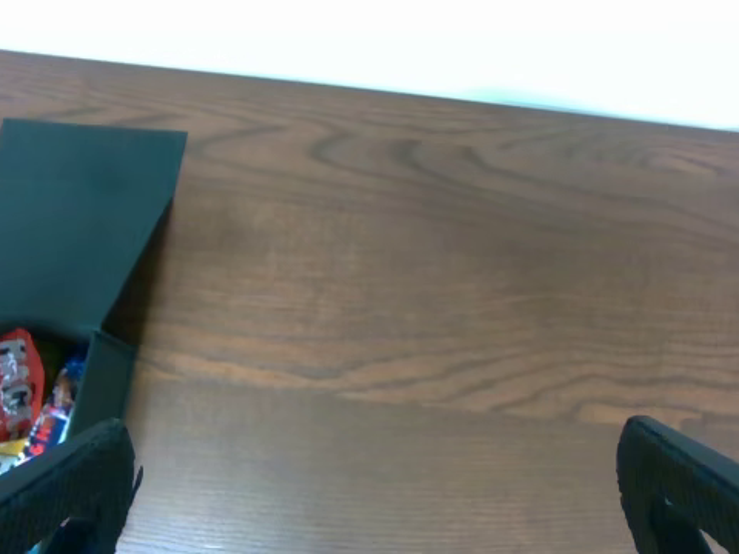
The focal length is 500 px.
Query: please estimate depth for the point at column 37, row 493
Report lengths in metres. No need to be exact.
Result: about 0.07 m
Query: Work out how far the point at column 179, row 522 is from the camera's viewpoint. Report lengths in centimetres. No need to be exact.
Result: about 42 cm
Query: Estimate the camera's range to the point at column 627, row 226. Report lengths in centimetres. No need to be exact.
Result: about 54 cm
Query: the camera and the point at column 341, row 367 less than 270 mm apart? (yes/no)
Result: no
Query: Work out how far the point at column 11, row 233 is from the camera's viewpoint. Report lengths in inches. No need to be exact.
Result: about 18 in
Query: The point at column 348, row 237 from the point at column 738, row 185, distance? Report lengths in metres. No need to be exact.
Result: about 0.45 m
